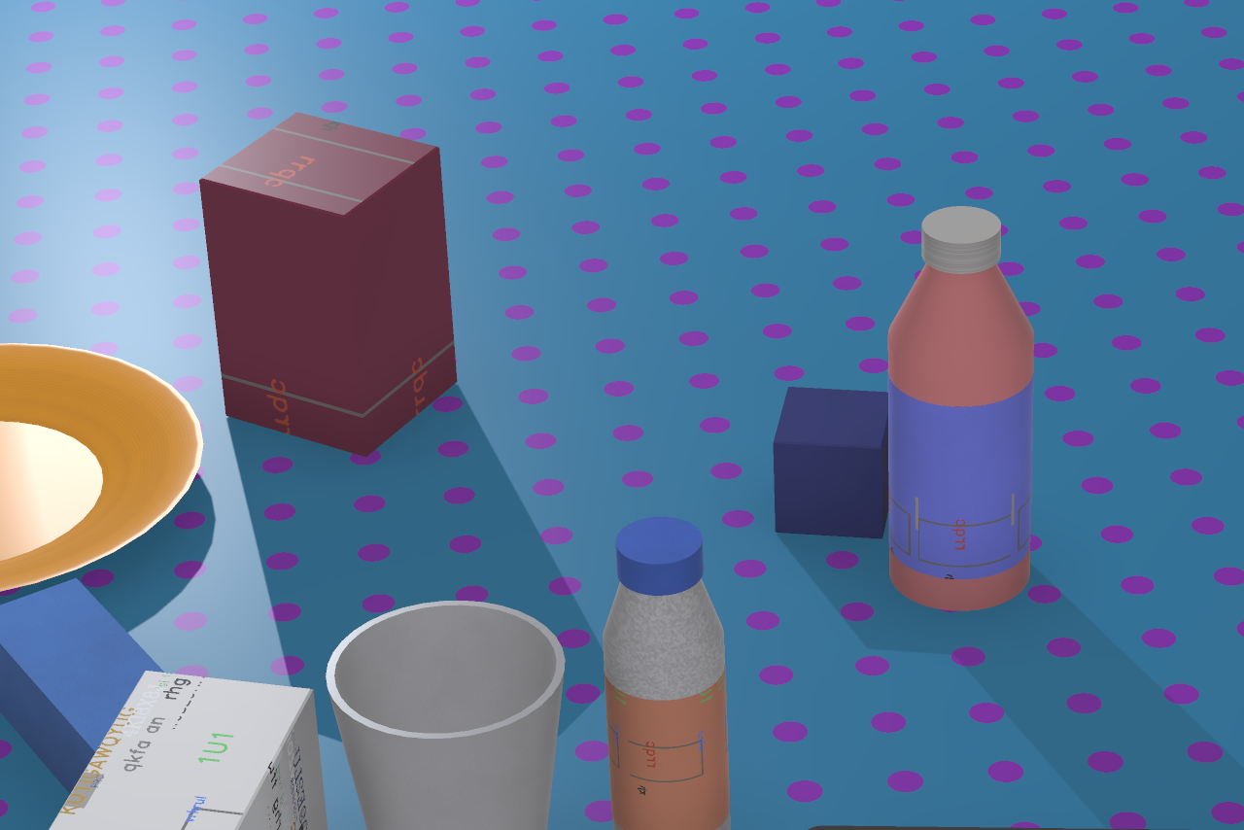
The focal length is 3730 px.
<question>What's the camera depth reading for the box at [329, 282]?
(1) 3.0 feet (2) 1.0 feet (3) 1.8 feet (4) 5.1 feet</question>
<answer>4</answer>
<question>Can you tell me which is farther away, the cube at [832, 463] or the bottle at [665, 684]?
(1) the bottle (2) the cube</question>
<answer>2</answer>
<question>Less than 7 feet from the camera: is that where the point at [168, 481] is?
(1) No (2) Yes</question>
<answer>2</answer>
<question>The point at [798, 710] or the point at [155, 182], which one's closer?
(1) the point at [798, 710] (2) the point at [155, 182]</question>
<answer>1</answer>
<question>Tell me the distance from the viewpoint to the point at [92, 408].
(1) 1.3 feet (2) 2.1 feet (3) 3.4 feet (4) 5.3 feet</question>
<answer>4</answer>
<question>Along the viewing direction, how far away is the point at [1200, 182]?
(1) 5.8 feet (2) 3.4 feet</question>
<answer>1</answer>
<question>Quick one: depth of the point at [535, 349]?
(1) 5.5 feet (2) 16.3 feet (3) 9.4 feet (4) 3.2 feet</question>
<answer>1</answer>
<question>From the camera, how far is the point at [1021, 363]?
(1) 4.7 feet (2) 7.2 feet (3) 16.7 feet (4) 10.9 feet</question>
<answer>1</answer>
